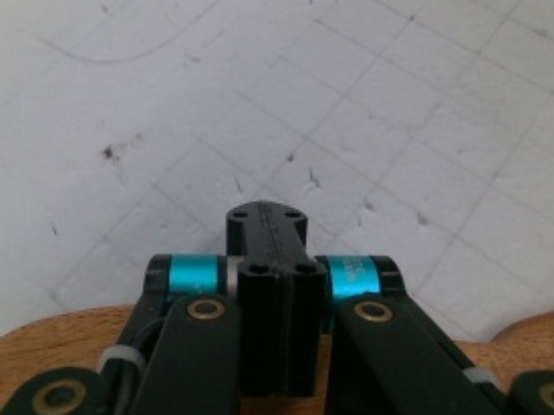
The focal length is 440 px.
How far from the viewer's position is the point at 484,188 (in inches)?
5.03

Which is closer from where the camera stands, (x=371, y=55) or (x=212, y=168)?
(x=212, y=168)

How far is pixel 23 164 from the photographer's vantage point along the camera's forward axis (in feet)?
0.395

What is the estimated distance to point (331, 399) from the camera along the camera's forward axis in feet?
0.239

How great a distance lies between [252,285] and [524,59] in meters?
0.124

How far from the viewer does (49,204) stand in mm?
116

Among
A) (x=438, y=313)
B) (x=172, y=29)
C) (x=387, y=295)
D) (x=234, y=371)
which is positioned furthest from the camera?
(x=172, y=29)

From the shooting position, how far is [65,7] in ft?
0.480

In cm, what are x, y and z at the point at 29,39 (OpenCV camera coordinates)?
(-8.4, -5.7, 14.0)

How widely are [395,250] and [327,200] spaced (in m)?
0.022

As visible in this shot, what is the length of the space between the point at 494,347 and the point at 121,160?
10.2 centimetres

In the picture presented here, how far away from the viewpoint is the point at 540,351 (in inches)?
3.63

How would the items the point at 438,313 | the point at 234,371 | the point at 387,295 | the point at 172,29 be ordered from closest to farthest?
1. the point at 234,371
2. the point at 387,295
3. the point at 438,313
4. the point at 172,29

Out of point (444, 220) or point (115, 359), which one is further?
point (444, 220)

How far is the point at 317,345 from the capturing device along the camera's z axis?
76 millimetres

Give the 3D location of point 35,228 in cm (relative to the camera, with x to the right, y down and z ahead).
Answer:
(-6.7, 0.6, 11.3)

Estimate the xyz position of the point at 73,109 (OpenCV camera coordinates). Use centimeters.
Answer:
(-6.3, -3.0, 12.9)

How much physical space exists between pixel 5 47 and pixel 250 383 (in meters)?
0.137

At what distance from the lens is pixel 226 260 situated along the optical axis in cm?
7.9

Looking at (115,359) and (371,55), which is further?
(371,55)

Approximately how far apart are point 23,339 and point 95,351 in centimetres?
1.6

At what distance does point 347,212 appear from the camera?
0.122 meters

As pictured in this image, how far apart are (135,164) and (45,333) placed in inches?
2.15
